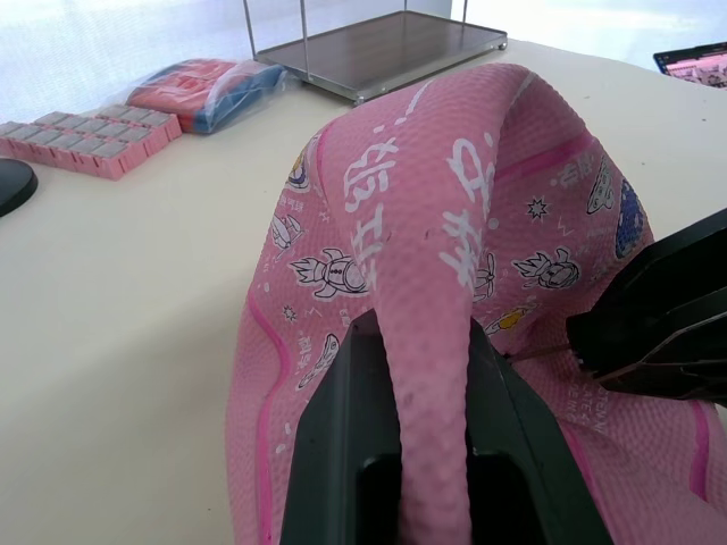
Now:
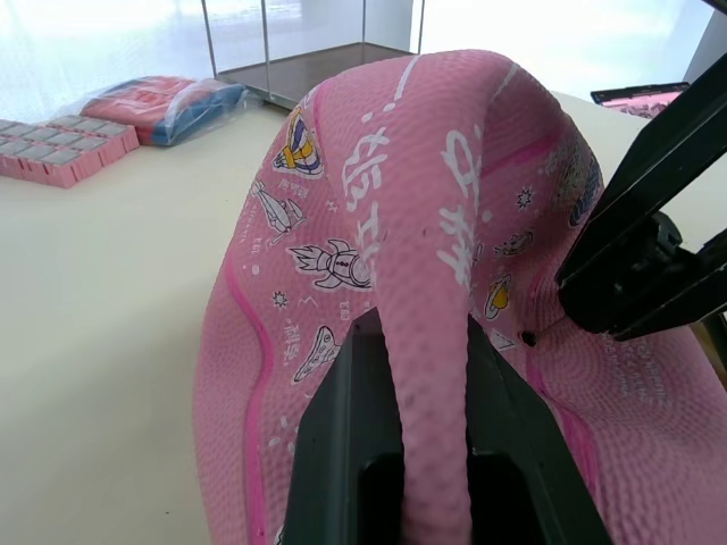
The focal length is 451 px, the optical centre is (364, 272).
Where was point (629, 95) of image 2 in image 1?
[698, 56]
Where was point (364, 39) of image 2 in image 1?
[406, 7]
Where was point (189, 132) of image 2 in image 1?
[228, 118]
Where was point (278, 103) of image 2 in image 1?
[317, 84]
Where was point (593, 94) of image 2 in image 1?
[656, 57]
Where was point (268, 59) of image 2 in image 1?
[307, 35]
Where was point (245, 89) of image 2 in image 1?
[284, 70]
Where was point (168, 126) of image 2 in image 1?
[208, 114]
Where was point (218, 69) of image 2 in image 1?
[257, 49]
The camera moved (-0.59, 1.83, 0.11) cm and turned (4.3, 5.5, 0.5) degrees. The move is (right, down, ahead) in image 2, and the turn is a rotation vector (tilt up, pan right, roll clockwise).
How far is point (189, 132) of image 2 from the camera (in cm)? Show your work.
Same point in image 1: (228, 118)
Lens distortion: small
Corrected for the turn = (228, 118) rotated by (-4.3, -5.5, -0.5) degrees = (182, 152)
Shift in y = 152 − 132 = 20 px
Pixels from centre = 152 − 272 = -120 px
Depth = (focal length × move down − pixels from centre × move ahead) / shift = (451 × 1.83 − (-120) × 0.11) / 20 = (825.33 − (-13.2)) / 20 = 838.53 / 20 = 41.9 cm
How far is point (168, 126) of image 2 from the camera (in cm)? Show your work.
Same point in image 1: (208, 114)
Lens distortion: small
Corrected for the turn = (208, 114) rotated by (-4.3, -5.5, -0.5) degrees = (161, 147)
Shift in y = 147 − 126 = 21 px
Pixels from centre = 147 − 272 = -125 px
Depth = (focal length × move down − pixels from centre × move ahead) / shift = (451 × 1.83 − (-125) × 0.11) / 21 = (825.33 − (-13.75)) / 21 = 839.08 / 21 = 40.0 cm
